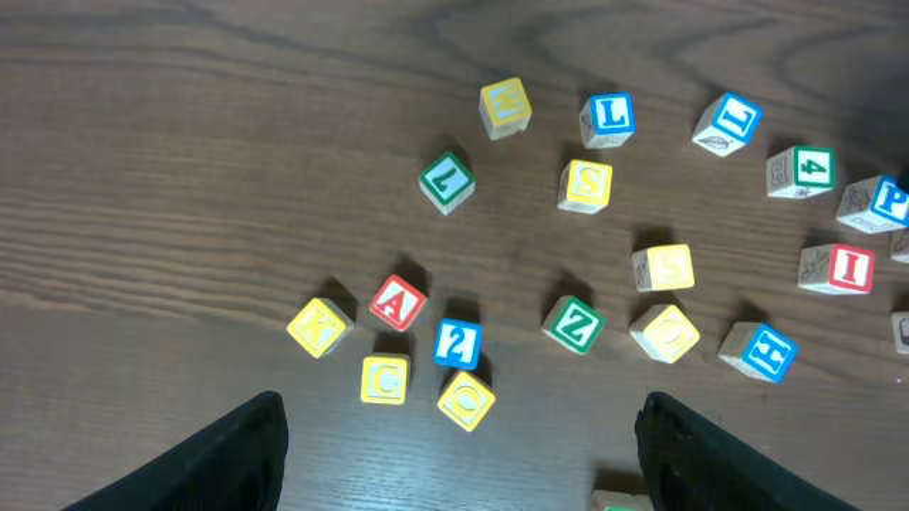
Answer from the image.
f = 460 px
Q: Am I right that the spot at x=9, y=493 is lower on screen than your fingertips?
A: Yes.
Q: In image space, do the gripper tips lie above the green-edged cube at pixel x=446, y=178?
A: No.
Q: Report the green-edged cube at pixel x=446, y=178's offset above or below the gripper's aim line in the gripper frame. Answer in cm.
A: The TCP, moving up or down in the gripper frame to center on the green-edged cube at pixel x=446, y=178, needs to go 2.2 cm down.
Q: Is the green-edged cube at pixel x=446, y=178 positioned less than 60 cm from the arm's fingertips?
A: Yes.
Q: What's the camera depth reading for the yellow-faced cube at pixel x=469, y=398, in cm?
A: Depth: 30.9 cm.
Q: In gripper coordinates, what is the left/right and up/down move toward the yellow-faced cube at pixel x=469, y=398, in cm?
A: You'd move 0.8 cm to the right and 14.9 cm down.
